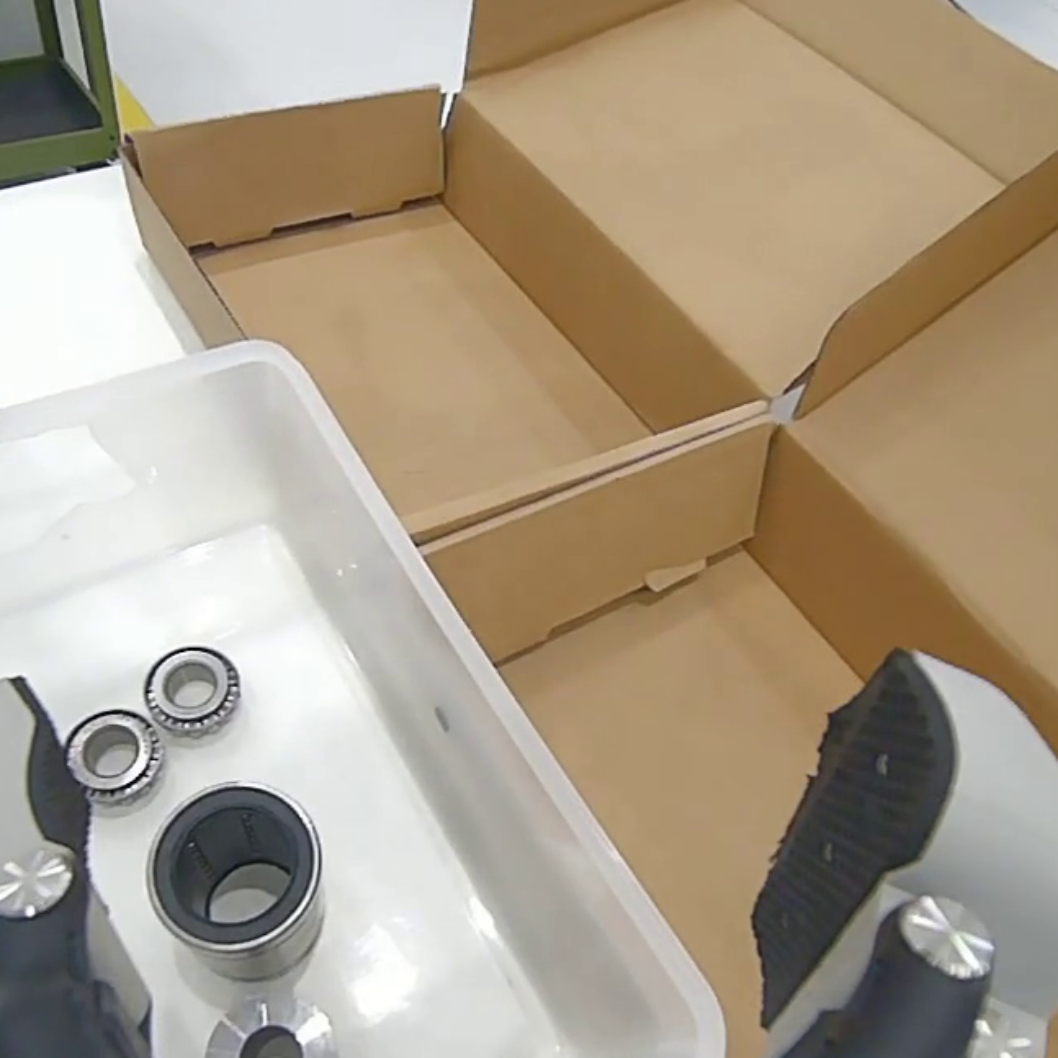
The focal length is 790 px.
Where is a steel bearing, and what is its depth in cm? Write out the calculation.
Position in the image: (195, 689)
Edges: (146, 690), (239, 690)
Apparent size = 239 - 146 = 93 px
True size ~ 3.7 cm
Depth = focal length * true size / apparent size = 790 * 3.7 / 93 = 31.4 cm
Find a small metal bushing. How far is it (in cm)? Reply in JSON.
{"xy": [233, 862], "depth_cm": 26.9}
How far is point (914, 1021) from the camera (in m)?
0.069
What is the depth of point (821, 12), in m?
0.464
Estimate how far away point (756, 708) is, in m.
0.354
